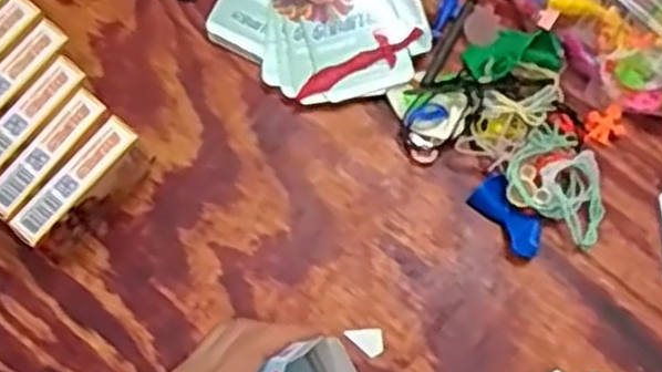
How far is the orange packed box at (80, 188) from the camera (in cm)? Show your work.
Opposite edges: (130, 128), (21, 239)
Actual span ~ 10.0 cm
Span in pixels = sqrt((130 - 21)**2 + (239 - 128)**2) = 156 px
Focal length ~ 880 px
Distance from the camera = focal length * actual span / span in pixels = 880 * 10.0 / 156 = 56.4 cm
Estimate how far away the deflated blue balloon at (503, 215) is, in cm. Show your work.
Opposite edges: (477, 185), (537, 253)
Actual span ~ 6.0 cm
Span in pixels = sqrt((537 - 477)**2 + (253 - 185)**2) = 91 px
Distance from the camera = focal length * actual span / span in pixels = 880 * 6.0 / 91 = 58.0 cm
